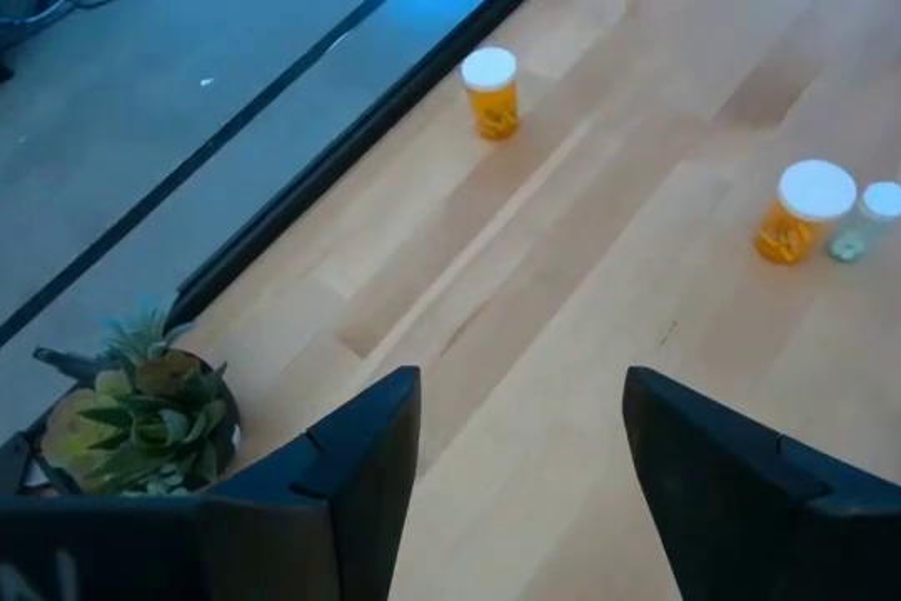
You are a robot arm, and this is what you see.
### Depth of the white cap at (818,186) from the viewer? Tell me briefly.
The camera is separated from the white cap at (818,186) by 34.7 centimeters.

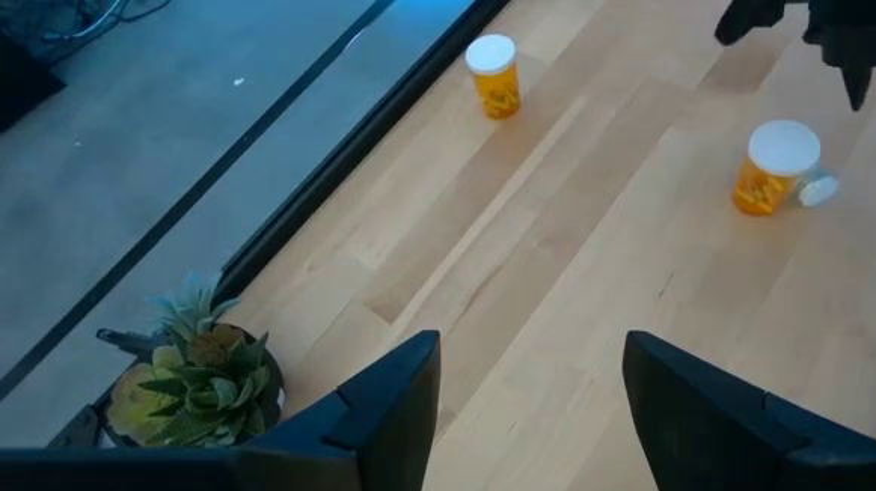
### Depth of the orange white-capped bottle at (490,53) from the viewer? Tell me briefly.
The camera is separated from the orange white-capped bottle at (490,53) by 43.9 centimeters.

